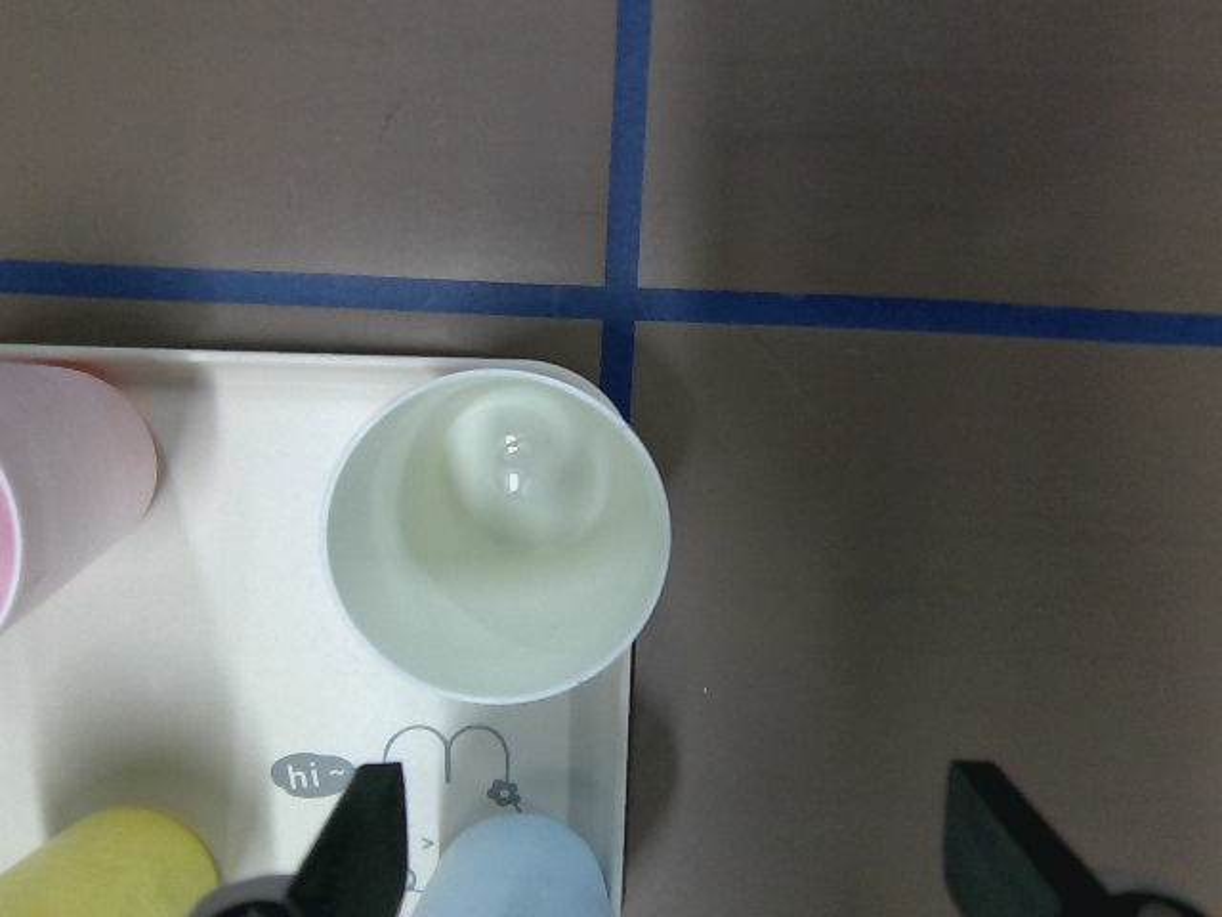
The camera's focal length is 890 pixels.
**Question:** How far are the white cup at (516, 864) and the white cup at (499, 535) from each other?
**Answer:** The real-world distance between the white cup at (516, 864) and the white cup at (499, 535) is approximately 9.8 cm.

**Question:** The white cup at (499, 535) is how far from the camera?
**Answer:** Measured from the camera, the white cup at (499, 535) is 27.9 cm away.

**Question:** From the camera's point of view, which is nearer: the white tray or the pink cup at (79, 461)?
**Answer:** The white tray and the pink cup at (79, 461) differ in depth, and the closer of them is the pink cup.

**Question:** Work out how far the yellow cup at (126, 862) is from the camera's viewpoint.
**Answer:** The yellow cup at (126, 862) is at a depth of 26.3 cm.

